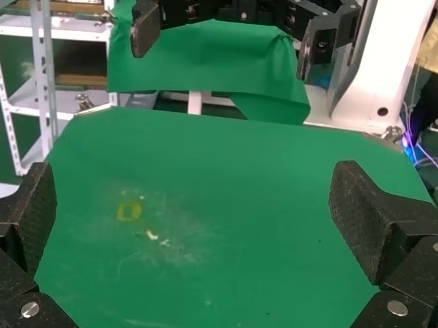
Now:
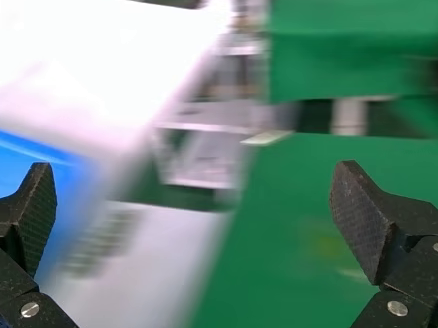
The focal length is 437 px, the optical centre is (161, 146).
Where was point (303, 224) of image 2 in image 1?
[108, 192]
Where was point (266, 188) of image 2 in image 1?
[79, 157]
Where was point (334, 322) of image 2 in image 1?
[117, 285]
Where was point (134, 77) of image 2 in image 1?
out of view
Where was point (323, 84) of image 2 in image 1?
[166, 76]
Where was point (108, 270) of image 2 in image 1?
out of view
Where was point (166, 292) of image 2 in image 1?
out of view
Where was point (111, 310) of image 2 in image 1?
out of view
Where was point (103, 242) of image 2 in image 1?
out of view
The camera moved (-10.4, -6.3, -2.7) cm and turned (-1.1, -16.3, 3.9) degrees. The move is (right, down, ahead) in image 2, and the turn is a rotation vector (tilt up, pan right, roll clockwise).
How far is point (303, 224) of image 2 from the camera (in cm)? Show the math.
In image 1: (108, 192)
Lens distortion: small
With the camera's turn undone = (108, 192) rotated by (1.1, 16.3, -3.9) degrees = (236, 183)
Disparity in x = 236 - 303 = -67 px
Pixels from centre = 236 - 161 = 75 px
Depth = (focal length * move right - pixels from centre * move ahead) / disparity = (437 * (-10.4) - 75 * (-2.7)) / (-67) = (-4544.8 - (-202.5)) / (-67) = -4342.3 / (-67) = 64.8 cm
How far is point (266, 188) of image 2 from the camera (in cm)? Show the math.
In image 1: (79, 157)
Lens distortion: small
With the camera's turn undone = (79, 157) rotated by (1.1, 16.3, -3.9) degrees = (205, 150)
Disparity in x = 205 - 266 = -61 px
Pixels from centre = 205 - 161 = 44 px
Depth = (focal length * move right - pixels from centre * move ahead) / disparity = (437 * (-10.4) - 44 * (-2.7)) / (-61) = (-4544.8 - (-118.8)) / (-61) = -4426 / (-61) = 72.6 cm
